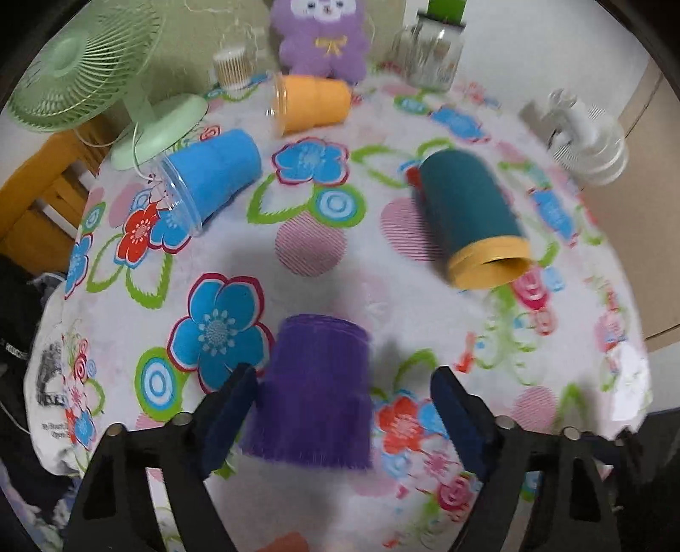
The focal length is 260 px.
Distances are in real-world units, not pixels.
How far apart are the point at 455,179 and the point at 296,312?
0.15m

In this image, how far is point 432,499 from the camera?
13.3 centimetres

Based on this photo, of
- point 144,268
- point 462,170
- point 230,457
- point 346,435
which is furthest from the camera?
point 144,268

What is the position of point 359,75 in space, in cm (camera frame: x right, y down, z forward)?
(2.6, -33.5, 29.1)

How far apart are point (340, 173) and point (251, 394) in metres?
0.20

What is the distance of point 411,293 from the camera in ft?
0.60

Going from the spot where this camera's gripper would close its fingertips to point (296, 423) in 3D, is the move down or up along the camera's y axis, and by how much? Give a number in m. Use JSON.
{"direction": "down", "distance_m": 0.018}

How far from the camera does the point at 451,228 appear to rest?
0.16m

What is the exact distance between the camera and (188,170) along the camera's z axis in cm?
14.6

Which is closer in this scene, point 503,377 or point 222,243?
point 503,377

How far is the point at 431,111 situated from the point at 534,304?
281 millimetres

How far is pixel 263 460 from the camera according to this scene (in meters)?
0.14

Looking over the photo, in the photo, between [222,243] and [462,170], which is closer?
[462,170]

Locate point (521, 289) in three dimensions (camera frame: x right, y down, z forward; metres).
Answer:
(0.155, -0.006, 0.188)

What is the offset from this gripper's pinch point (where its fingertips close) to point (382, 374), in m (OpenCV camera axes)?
(0.026, 0.016, 0.034)

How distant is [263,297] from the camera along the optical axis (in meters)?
0.18

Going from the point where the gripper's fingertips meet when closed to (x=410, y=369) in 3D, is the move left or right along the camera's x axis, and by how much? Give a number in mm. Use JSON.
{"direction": "right", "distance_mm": 45}

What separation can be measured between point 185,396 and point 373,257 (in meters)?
0.17

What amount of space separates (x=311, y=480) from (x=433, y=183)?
0.23 meters

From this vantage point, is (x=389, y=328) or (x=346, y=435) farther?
(x=389, y=328)

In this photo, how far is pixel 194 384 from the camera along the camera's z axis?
0.16m

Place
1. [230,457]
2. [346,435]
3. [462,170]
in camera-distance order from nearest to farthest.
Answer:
1. [346,435]
2. [230,457]
3. [462,170]

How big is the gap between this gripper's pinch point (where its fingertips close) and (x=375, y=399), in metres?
0.05

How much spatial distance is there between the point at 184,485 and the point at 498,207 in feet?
0.69

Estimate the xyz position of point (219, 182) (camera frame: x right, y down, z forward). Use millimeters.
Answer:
(-94, -87, 171)

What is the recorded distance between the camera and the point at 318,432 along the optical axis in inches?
3.85

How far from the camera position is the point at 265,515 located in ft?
0.41
